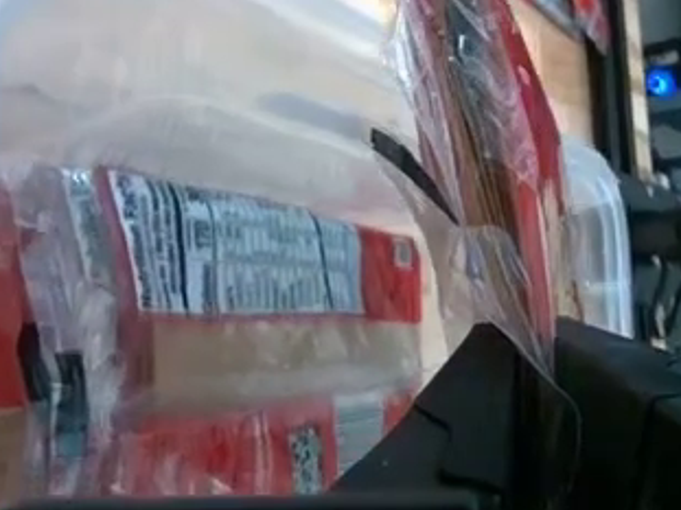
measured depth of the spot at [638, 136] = 0.725 metres
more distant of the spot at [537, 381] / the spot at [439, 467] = The spot at [537, 381]
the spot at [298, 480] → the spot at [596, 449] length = 0.242 metres
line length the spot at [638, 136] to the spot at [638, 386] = 0.736 metres
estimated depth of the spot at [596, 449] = 0.061 metres
